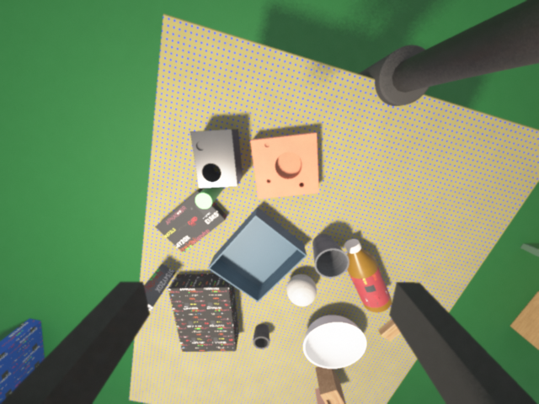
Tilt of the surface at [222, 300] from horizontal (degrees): 0 deg
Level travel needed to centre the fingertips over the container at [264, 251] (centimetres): 20cm
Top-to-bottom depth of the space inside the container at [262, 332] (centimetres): 3cm
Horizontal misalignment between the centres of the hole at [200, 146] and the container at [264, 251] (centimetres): 25cm
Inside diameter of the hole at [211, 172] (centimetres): 3cm
